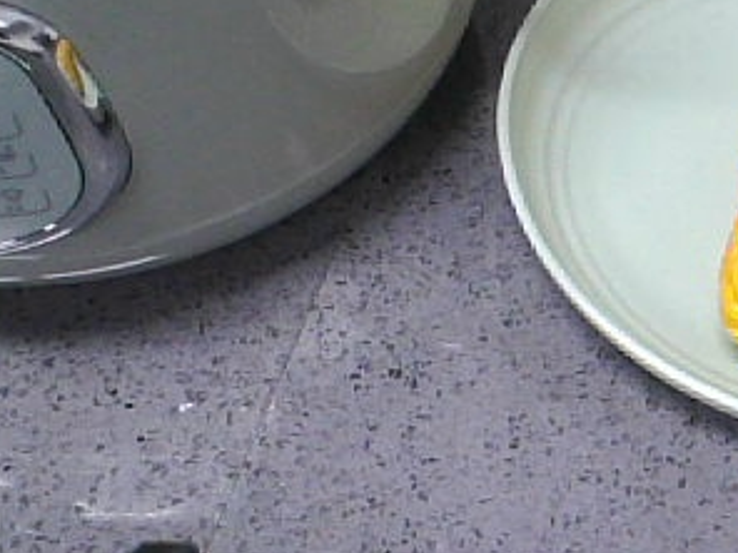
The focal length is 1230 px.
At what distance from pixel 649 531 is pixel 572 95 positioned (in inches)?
5.35

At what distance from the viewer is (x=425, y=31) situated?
33.3 centimetres

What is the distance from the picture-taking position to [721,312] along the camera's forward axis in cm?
31.0

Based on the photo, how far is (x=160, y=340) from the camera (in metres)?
0.347

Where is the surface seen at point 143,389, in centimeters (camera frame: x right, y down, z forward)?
(-5.9, 3.0, 33.9)

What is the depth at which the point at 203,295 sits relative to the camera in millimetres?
354

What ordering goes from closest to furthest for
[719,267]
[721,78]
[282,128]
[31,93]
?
[31,93], [282,128], [719,267], [721,78]

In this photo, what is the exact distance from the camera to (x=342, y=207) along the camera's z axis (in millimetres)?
368

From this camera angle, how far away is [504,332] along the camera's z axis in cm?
34.0

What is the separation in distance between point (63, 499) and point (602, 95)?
7.49 inches

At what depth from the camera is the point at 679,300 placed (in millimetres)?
331

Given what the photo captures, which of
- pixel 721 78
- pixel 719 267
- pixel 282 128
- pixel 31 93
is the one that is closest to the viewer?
pixel 31 93

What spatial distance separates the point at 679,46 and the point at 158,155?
17.5 centimetres

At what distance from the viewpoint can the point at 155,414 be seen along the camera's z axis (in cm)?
33.4

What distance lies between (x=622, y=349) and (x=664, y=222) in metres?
0.061

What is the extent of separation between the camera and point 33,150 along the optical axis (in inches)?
10.95

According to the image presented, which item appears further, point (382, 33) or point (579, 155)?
point (579, 155)

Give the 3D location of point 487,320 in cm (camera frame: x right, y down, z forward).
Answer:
(3.3, 1.2, 34.2)

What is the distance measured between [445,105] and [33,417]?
0.151 m

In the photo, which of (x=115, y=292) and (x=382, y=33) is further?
(x=115, y=292)

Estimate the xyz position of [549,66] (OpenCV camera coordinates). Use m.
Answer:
(0.054, -0.063, 0.367)

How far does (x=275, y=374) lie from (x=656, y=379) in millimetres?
103

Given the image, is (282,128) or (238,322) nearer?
(282,128)
